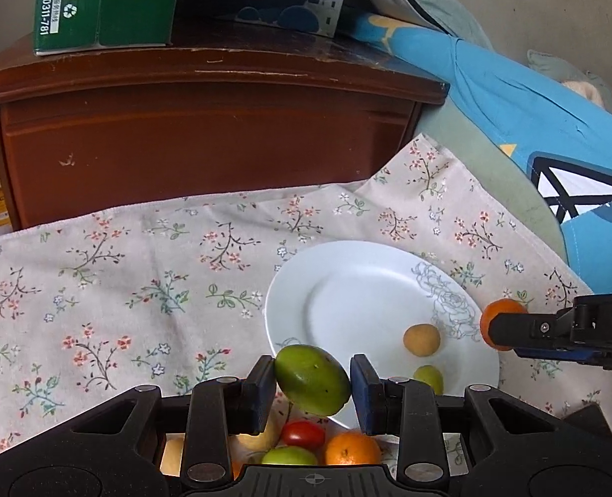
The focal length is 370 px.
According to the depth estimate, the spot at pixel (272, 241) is 347 mm from the camera.
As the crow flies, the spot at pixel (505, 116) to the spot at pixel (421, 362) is 262 mm.
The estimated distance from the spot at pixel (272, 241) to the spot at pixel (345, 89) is 166 mm.
